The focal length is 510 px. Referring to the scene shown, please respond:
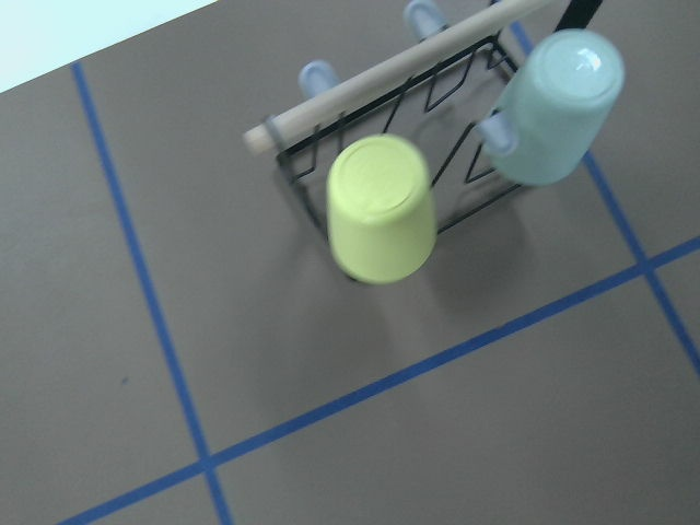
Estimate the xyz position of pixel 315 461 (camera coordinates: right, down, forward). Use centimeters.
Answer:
(-2.8, 16.3, 42.1)

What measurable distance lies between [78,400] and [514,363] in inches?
14.79

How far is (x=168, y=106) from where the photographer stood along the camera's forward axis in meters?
0.49

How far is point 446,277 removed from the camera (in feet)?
1.45

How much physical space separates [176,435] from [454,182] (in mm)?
326

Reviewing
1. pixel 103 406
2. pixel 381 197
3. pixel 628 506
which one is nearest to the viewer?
pixel 381 197

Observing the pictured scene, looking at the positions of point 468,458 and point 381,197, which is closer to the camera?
point 381,197

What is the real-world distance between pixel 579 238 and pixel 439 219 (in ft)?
0.40

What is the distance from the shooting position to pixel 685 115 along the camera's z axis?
457 millimetres

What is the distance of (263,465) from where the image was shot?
1.384 feet

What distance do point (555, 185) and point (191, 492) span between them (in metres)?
0.41

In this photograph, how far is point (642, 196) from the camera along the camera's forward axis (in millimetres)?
446

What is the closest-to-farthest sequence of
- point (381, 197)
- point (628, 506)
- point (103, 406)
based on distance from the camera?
1. point (381, 197)
2. point (628, 506)
3. point (103, 406)

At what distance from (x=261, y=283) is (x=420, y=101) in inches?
8.77

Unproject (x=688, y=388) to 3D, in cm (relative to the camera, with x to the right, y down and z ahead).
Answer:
(27.9, 10.2, 41.6)

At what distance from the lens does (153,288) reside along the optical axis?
45.4 cm

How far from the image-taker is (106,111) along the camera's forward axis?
0.49 metres

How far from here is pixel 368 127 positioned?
469 mm

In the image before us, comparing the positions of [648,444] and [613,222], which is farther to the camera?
[613,222]

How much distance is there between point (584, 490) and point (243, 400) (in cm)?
28.8

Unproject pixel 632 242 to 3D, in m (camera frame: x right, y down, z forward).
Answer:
(0.245, -0.019, 0.440)

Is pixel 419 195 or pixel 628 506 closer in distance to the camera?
pixel 419 195

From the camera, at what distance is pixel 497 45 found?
18.59 inches
